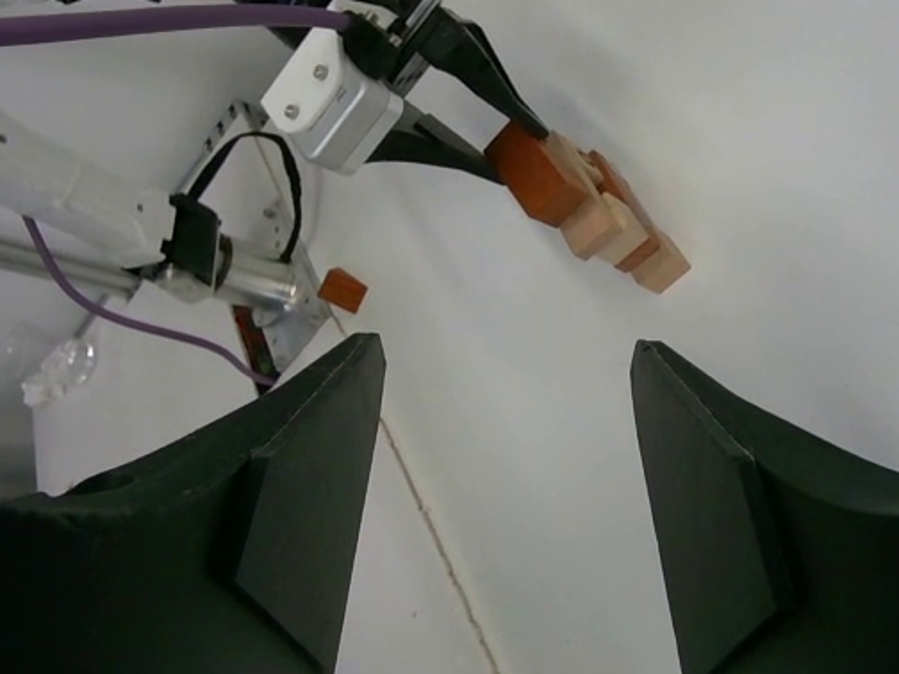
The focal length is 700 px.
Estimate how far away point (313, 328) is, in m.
0.701
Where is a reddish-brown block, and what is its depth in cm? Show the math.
Position in the image: (341, 291)
Opposite edges: (323, 280), (362, 298)
Size in pixels = sqrt((362 - 323)**2 + (298 - 280)**2) = 43 px
True size ~ 4.1 cm
Depth = focal length * true size / size in pixels = 700 * 4.1 / 43 = 66.7 cm
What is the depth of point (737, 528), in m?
0.081
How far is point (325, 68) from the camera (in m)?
0.271
